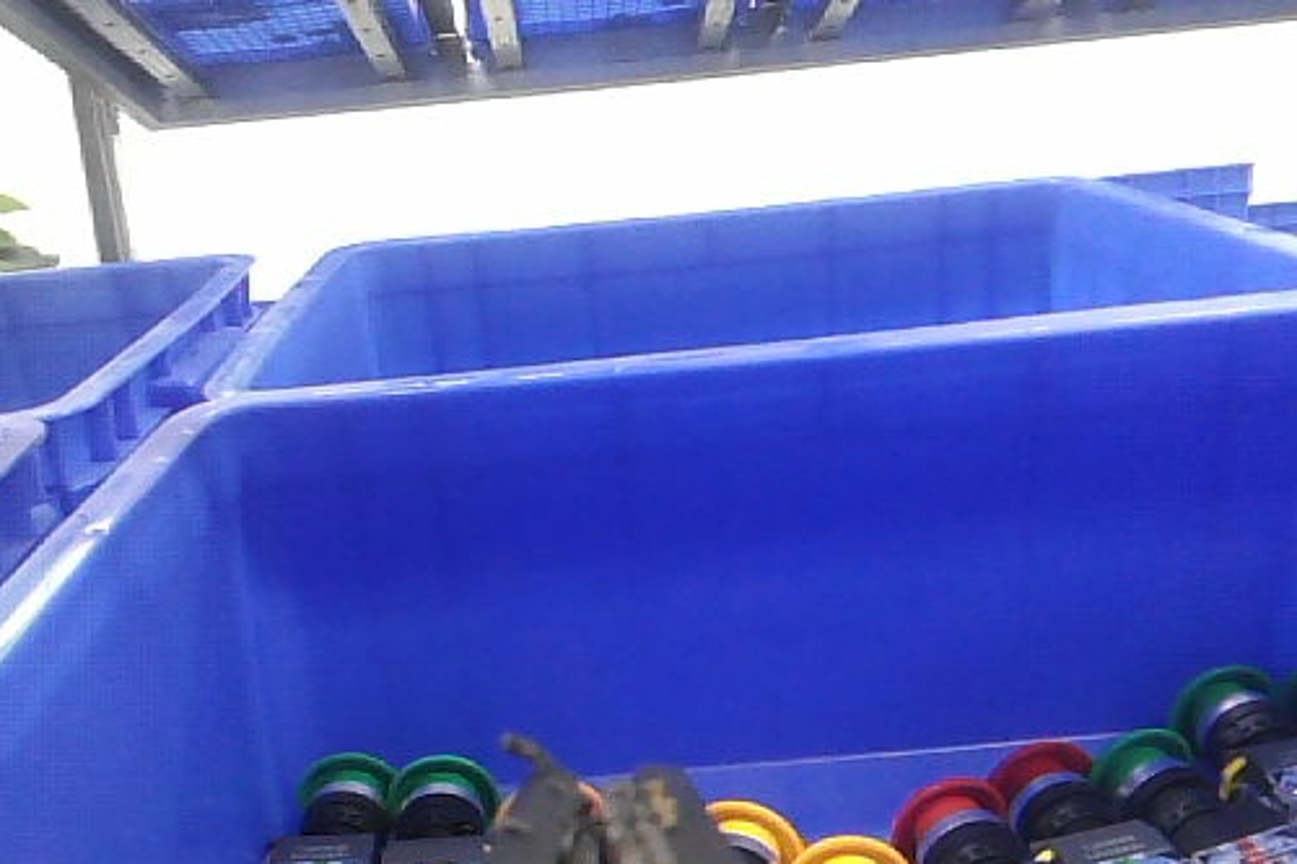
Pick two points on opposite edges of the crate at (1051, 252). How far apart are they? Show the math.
Physical span: about 43.4 cm
Edges: (268, 314), (1282, 241)
Apparent span = sqrt((1282 - 268)^2 + (314 - 241)^2) = 1017 px
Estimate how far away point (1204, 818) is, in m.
0.389
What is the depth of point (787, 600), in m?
0.451
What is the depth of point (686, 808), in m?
0.099
